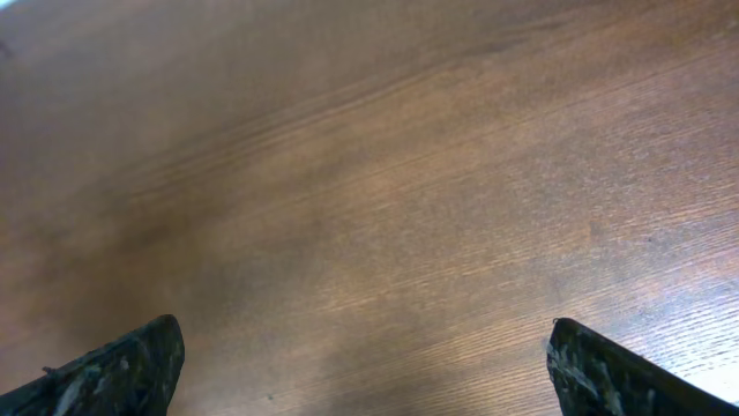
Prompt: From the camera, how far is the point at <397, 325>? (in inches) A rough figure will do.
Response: 12

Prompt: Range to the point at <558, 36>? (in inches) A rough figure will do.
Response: 13

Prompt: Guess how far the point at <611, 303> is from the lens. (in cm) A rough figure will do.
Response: 27

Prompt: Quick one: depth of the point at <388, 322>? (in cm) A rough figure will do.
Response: 31

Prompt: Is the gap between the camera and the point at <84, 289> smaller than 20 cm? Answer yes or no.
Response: no

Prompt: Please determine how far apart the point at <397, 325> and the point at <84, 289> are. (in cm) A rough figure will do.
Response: 35

